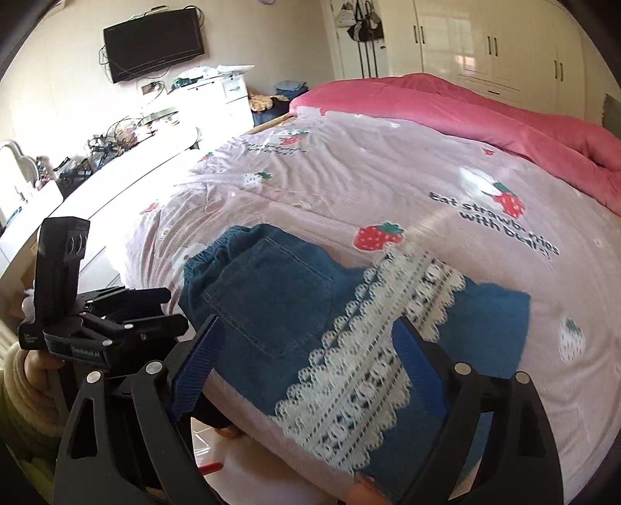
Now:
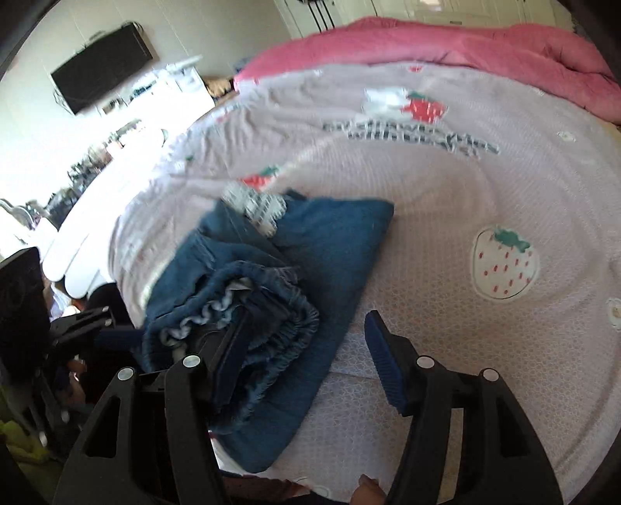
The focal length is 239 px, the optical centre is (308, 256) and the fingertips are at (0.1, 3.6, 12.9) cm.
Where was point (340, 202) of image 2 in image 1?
[507, 294]
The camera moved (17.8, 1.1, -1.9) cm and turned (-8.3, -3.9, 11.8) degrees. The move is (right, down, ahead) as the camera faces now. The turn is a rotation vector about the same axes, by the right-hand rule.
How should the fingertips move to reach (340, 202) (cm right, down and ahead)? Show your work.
Same point in image 1: (507, 294)
Lens distortion: too large to triangulate
Depth by eye ~ 17.3 cm
Right of the camera = (x - centre x) * depth / focal length = (340 - 308) * 17.3 / 239 = 2.3 cm
Down from the camera = (y - centre y) * depth / focal length = (202 - 256) * 17.3 / 239 = -3.9 cm
From the fingertips = (right, down, depth) - fingertips = (2.3, -3.9, 17.3) - (0.1, 3.6, 12.9) = (2.2, -7.5, 4.4) cm
Is that point where the fingertips would close? no
